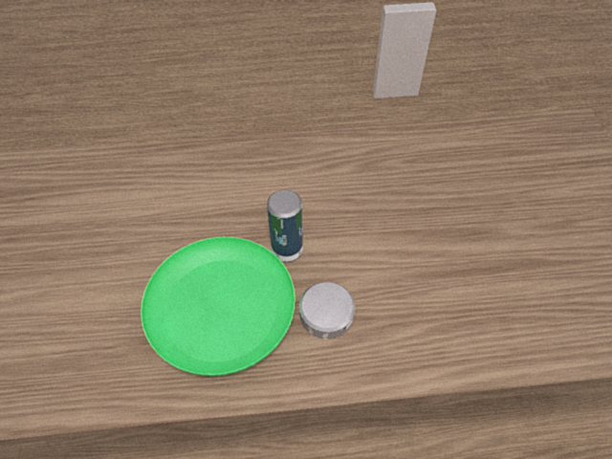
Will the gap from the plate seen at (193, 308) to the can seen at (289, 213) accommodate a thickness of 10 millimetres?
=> no
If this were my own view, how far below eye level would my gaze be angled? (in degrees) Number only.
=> 55
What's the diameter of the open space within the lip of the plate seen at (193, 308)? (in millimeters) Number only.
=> 232
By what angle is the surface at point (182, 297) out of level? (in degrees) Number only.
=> 0
